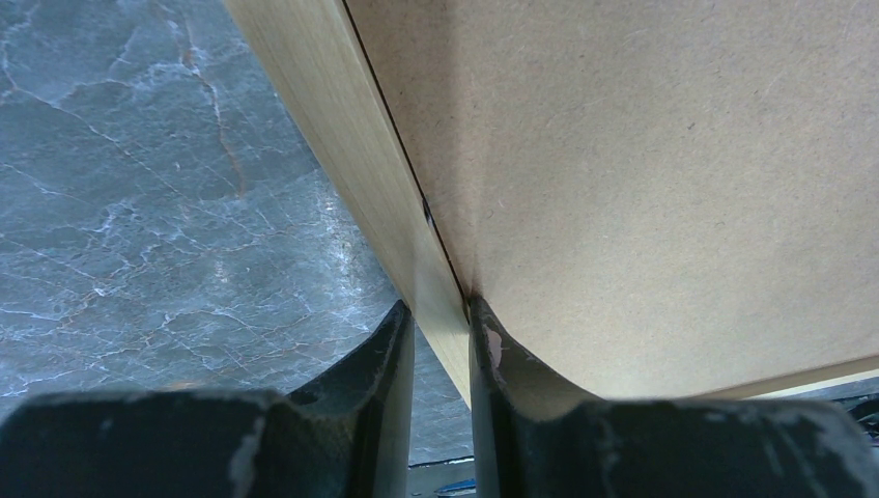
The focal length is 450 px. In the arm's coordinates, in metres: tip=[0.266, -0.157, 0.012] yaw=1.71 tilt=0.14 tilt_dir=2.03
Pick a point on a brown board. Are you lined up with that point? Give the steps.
Brown board: at (639, 137)
Spot straight below the gripper: (439, 299)
Offset right in the image ≈ 0.048 m
Offset up in the image ≈ 0.062 m
Image right, in the arm's axes = (cos(yaw), sin(yaw)) = (cos(1.71), sin(1.71)) = (-0.139, 0.990)
Image up, in the arm's axes = (-sin(yaw), cos(yaw)) = (-0.990, -0.139)
Move = offset right × image right + offset up × image up = 0.048 × (-0.139, 0.990) + 0.062 × (-0.990, -0.139) = (-0.068, 0.039) m
New position = tip + move = (0.266, -0.157) + (-0.068, 0.039) = (0.198, -0.118) m
Length of the move = √((-0.068)² + 0.039²) = 0.078 m
Lined up (within 0.02 m)? 0.078 ≥ 0.02, so no
